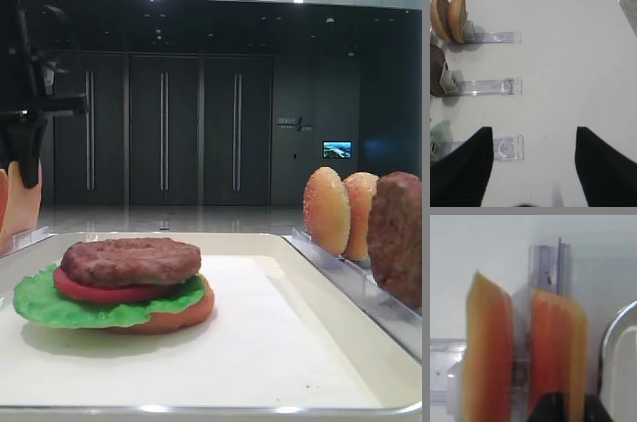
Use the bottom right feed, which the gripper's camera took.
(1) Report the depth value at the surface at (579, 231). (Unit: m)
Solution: Its depth is about 0.193m.
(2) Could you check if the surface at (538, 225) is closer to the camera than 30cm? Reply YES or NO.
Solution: YES
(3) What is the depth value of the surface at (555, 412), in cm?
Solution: Somewhere near 10.2cm.
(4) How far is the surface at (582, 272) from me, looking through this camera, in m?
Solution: The depth is 0.195m.
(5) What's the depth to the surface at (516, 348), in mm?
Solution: Around 197mm.
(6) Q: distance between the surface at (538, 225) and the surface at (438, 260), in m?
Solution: ~0.054m
